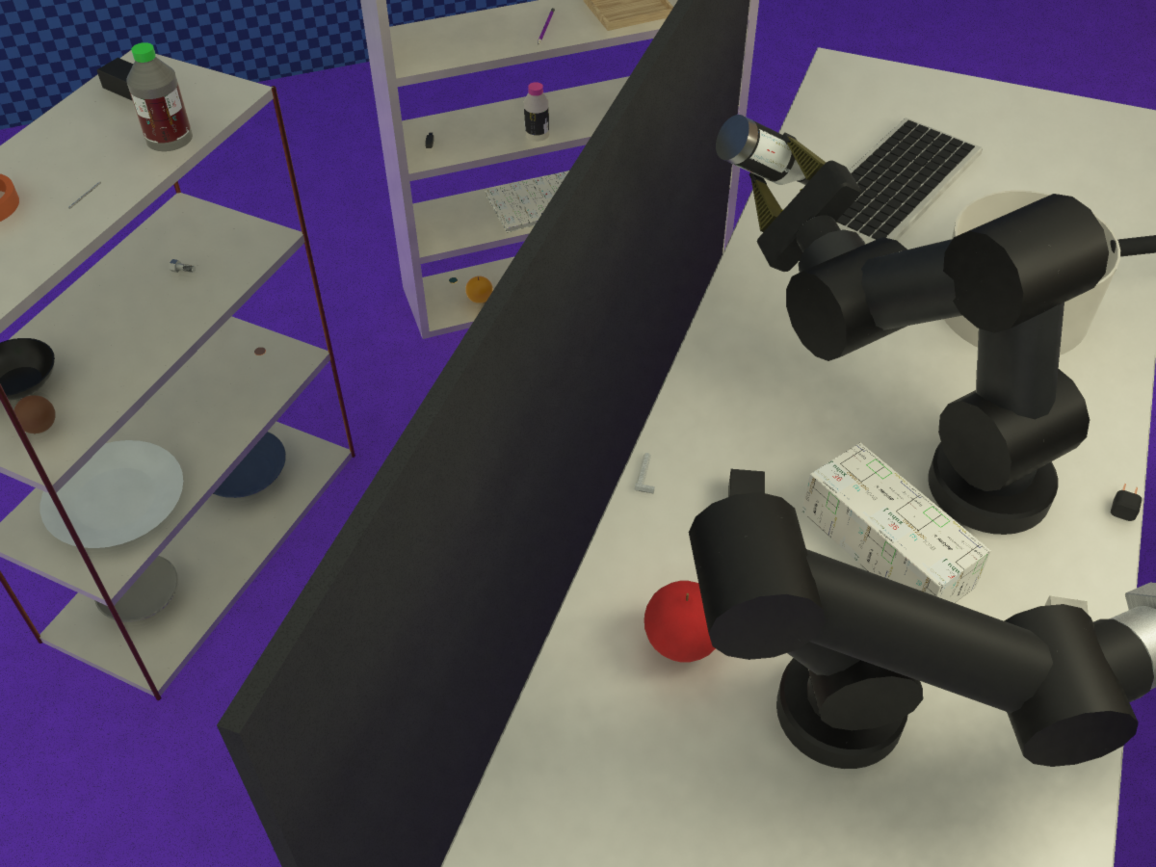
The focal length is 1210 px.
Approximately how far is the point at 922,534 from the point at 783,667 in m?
0.202

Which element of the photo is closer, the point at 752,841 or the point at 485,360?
the point at 752,841

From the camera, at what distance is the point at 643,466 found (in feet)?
4.597

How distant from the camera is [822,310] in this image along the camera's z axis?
1.313 m

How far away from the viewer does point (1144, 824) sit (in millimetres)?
2001

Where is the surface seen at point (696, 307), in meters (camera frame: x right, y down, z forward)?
(0.224, -0.239, 2.302)

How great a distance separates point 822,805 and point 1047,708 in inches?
9.75

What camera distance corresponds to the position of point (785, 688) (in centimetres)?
117.6

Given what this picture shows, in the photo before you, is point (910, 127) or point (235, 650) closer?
point (910, 127)

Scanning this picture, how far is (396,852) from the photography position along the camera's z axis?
54.66 inches

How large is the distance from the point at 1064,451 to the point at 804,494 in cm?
28.0

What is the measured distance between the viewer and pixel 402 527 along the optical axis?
3.721ft

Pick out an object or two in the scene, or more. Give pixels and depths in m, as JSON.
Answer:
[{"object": "box", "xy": [893, 526], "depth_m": 1.266}, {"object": "charger", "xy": [1126, 505], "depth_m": 1.338}]

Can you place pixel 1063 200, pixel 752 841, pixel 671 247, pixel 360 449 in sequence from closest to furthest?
pixel 752 841, pixel 1063 200, pixel 671 247, pixel 360 449

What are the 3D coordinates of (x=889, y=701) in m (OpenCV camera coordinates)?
(0.279, 0.240, 1.083)

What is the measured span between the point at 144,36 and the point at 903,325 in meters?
2.703

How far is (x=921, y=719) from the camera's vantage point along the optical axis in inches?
46.91

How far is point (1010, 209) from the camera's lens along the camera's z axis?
1.591 metres
